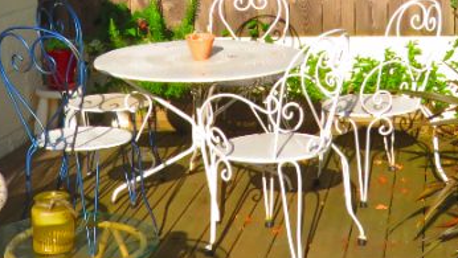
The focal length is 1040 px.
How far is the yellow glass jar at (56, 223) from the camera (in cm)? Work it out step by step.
Edges: (53, 190), (53, 256)
Real size ≈ 16.6 cm
Apparent size = 256 − 190 = 66 px
Distance = focal length × real size / apparent size = 1040 × 16.6 / 66 = 261.6 cm
